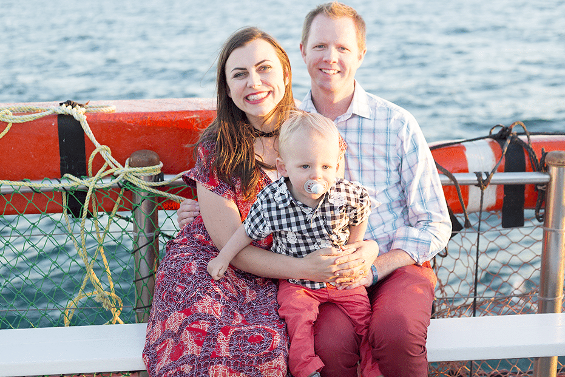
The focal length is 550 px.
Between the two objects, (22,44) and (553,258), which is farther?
(22,44)

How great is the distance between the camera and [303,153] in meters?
1.76

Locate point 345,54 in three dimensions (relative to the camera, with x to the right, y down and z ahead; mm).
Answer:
(243, -515, 2138)

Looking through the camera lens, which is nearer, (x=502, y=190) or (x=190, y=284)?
(x=190, y=284)

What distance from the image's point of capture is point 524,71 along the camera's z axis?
14351mm

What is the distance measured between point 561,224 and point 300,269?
1187 millimetres

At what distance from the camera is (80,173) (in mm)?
2380

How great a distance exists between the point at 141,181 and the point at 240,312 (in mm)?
774

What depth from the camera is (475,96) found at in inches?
472

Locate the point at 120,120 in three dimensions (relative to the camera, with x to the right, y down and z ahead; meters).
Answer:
(-0.70, -0.29, 2.37)

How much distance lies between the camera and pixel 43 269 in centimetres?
475

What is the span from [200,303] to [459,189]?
125 cm

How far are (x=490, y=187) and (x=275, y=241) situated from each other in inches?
44.9

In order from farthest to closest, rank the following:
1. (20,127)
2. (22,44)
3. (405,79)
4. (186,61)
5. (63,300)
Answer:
(22,44) → (186,61) → (405,79) → (63,300) → (20,127)

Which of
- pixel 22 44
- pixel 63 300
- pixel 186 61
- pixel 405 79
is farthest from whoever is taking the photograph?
pixel 22 44

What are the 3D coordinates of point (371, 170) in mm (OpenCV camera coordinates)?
(345, -68, 2147)

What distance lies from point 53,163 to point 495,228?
2.08 metres

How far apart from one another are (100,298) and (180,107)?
0.95 metres

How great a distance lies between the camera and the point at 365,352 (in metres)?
1.80

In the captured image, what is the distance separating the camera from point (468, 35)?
2157 cm

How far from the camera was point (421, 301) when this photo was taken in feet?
6.01

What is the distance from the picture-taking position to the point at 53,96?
1222 cm

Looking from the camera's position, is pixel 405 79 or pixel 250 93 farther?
pixel 405 79
